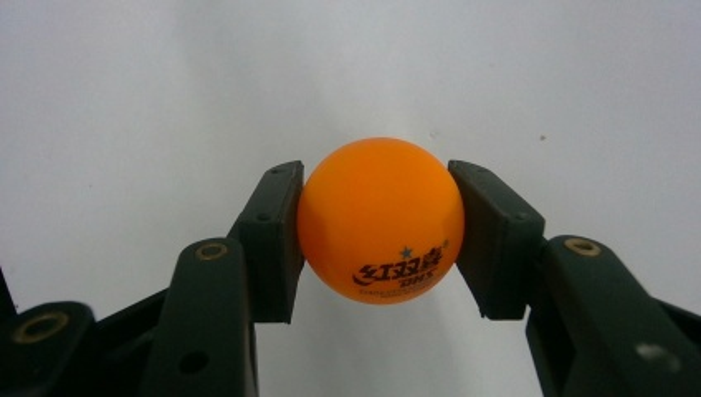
What is the distance between the camera and the ping-pong ball at (381,217)? Answer in a sentence.

From where the picture was taken, the ping-pong ball at (381,217) is about 8.2 centimeters away.

Judging by the image, how wide do you think the ping-pong ball at (381,217) is? Answer in a sentence.

The physical width of the ping-pong ball at (381,217) comes out to 4.1 centimeters.

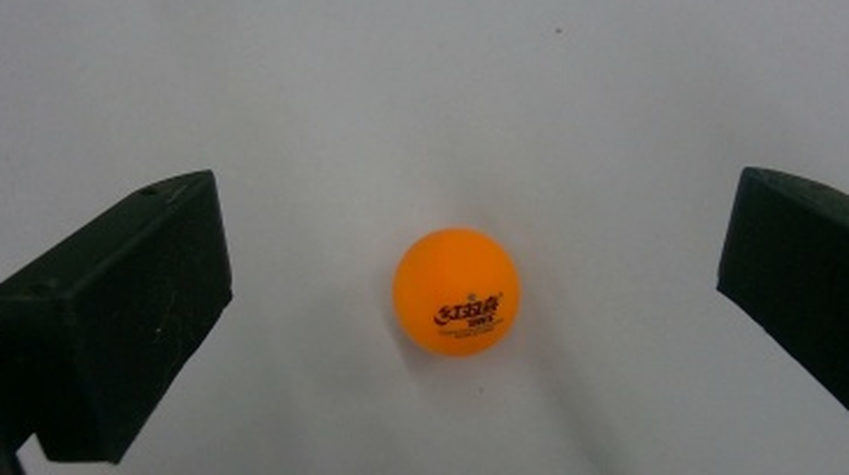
What is the distance between the camera and the ping-pong ball at (458,283)? Answer in a sentence.

From where the picture was taken, the ping-pong ball at (458,283) is about 14.3 centimeters away.

